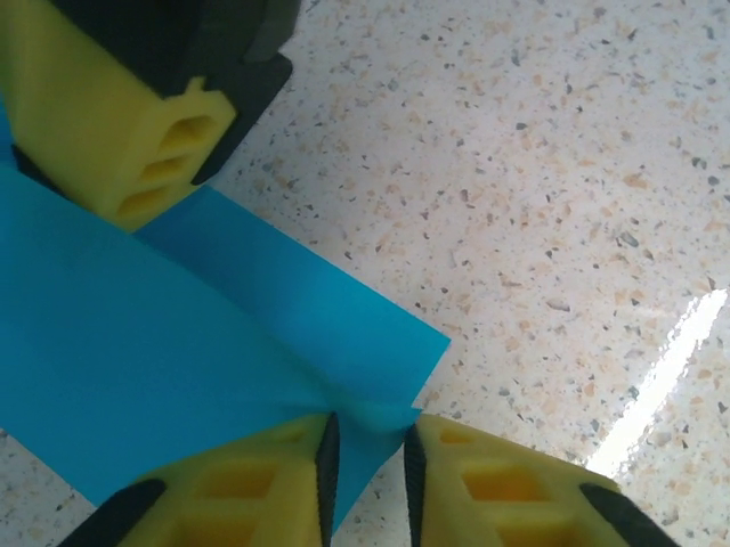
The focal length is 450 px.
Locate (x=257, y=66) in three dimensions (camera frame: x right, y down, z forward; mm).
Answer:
(-17, -32, 69)

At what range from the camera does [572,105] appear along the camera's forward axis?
0.127 metres

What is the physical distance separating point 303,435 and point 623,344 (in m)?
0.090

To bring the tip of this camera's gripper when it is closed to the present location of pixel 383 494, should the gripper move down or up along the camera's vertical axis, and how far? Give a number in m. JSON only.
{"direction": "down", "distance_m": 0.027}

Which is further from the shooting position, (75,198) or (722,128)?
(722,128)

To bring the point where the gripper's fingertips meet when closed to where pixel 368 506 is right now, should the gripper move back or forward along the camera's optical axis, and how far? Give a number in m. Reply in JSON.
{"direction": "forward", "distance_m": 0.029}

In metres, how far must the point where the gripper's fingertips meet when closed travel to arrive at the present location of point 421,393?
0.034

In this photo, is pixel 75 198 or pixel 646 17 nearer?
pixel 75 198

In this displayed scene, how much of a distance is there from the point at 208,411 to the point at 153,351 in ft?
0.075

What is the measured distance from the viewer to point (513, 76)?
0.428 feet

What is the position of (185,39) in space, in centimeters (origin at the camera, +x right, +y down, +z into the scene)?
(-2.2, -2.9, 5.5)

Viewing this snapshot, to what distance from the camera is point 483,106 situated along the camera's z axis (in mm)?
131

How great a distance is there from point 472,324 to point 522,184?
0.043 meters

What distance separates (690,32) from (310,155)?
0.376 ft

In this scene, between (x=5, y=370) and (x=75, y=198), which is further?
(x=5, y=370)

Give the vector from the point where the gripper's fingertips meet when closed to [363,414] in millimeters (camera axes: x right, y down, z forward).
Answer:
(-2, 2, 21)

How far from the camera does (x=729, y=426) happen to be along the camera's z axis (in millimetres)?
113

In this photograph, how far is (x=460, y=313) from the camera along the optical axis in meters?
0.125

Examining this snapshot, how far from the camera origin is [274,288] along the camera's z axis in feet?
0.432

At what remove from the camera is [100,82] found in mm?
68

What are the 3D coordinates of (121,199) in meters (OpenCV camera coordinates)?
(-0.046, -0.014, 0.084)

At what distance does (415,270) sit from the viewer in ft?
0.419

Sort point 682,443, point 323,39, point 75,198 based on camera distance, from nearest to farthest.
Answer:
point 75,198, point 682,443, point 323,39

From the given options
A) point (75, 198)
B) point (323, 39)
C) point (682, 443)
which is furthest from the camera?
point (323, 39)

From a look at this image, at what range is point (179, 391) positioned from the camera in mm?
124

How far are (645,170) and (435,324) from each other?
0.239 ft

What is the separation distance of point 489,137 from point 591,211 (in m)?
0.035
